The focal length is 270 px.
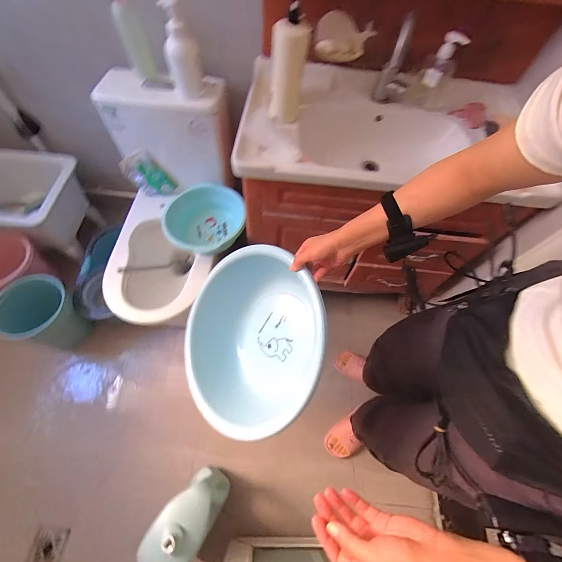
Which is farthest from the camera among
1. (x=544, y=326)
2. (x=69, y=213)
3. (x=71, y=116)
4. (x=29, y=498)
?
(x=69, y=213)

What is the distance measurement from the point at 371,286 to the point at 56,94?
4.896ft

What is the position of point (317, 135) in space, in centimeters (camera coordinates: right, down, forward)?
(11.8, -47.5, 87.5)

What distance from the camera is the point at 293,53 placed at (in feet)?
2.137

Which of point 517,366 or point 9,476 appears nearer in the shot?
point 517,366

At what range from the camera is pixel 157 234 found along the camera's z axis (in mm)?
1079

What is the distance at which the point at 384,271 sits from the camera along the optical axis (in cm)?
97.7

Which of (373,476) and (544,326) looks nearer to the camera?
(544,326)

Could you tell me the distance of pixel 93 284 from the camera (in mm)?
1153

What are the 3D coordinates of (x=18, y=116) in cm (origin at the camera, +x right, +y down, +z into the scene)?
(-109.9, -69.1, 111.0)

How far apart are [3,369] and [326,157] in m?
1.994

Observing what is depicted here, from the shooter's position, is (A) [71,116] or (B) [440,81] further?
(A) [71,116]

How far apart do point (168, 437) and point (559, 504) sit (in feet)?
3.897

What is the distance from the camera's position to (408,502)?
102.4 centimetres

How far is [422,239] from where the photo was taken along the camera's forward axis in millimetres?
454

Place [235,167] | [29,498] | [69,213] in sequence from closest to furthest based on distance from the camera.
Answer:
[235,167] < [29,498] < [69,213]

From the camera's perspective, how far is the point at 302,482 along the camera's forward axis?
1038mm

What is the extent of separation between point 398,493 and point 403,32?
1430 mm

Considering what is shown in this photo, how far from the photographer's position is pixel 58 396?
1.166 m

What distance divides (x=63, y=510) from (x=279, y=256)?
46.84 inches

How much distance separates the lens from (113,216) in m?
1.510

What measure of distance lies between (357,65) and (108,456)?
1.636 m

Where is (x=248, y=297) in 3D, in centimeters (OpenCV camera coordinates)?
(-8.7, 4.2, 72.6)
